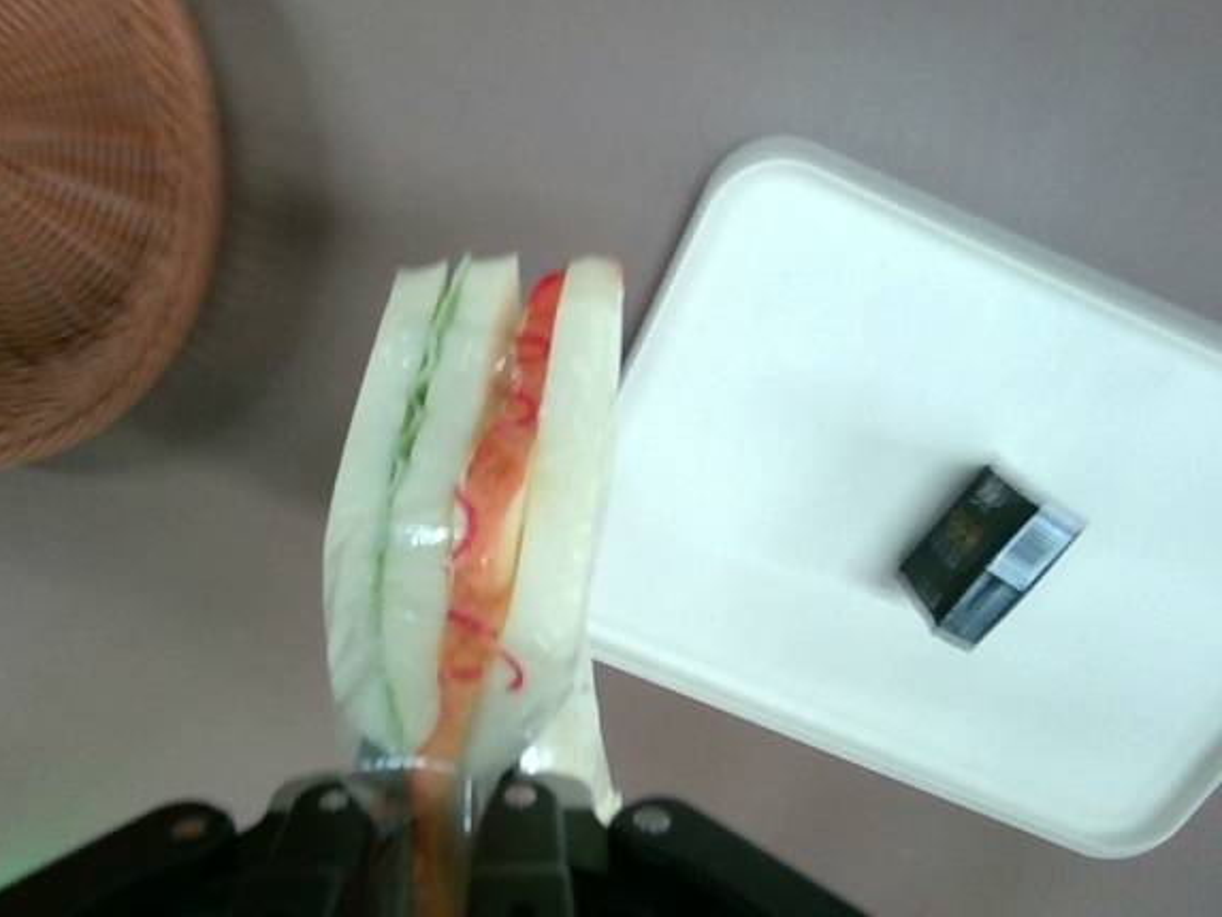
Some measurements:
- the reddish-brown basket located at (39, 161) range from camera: 37.9 centimeters
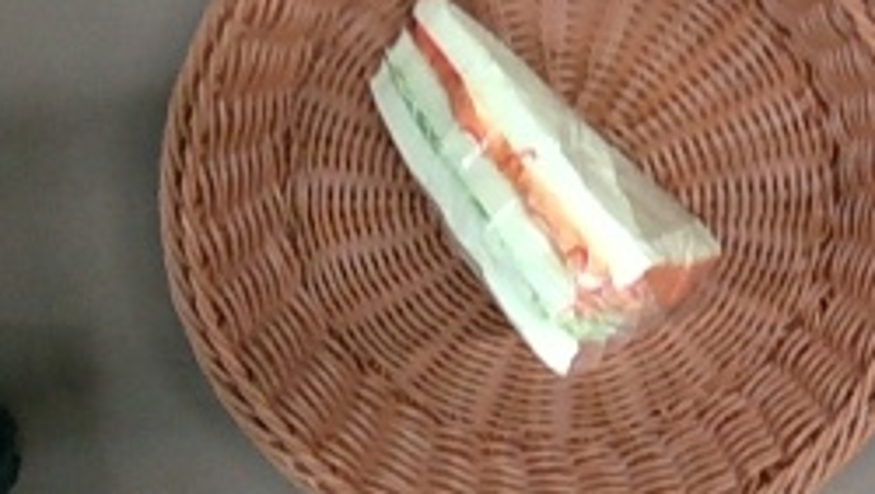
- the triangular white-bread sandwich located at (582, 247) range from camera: 44.5 centimeters
